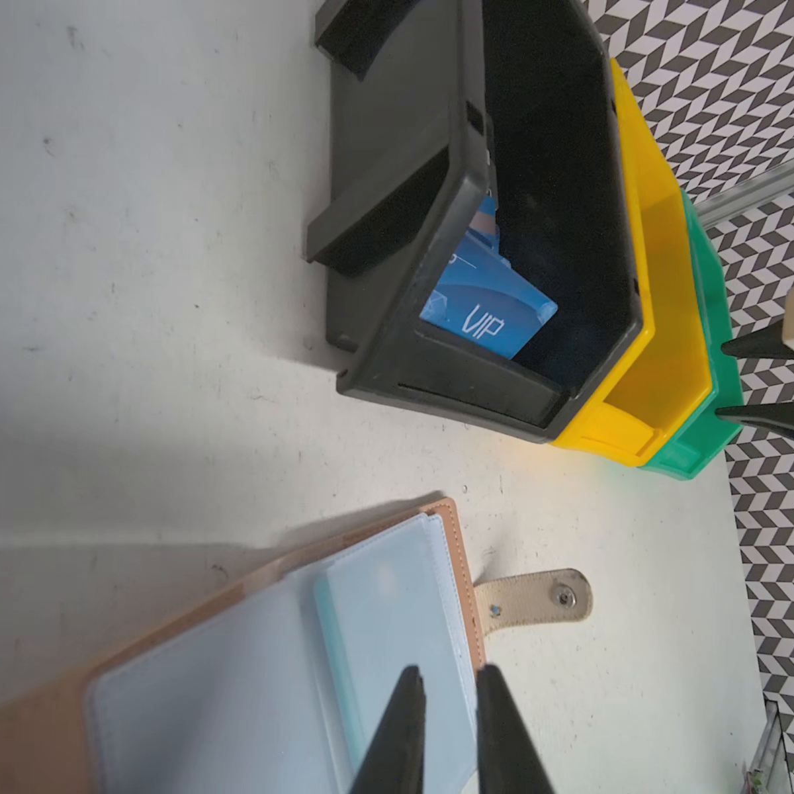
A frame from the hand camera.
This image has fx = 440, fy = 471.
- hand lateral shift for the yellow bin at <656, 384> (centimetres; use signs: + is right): 15.4
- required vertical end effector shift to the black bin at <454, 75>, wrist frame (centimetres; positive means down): -11.2
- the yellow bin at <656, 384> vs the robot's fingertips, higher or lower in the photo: higher
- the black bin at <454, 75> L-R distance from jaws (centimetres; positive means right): 0.6
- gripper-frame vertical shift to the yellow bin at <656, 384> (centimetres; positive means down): 2.5
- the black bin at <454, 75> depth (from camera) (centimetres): 11.7
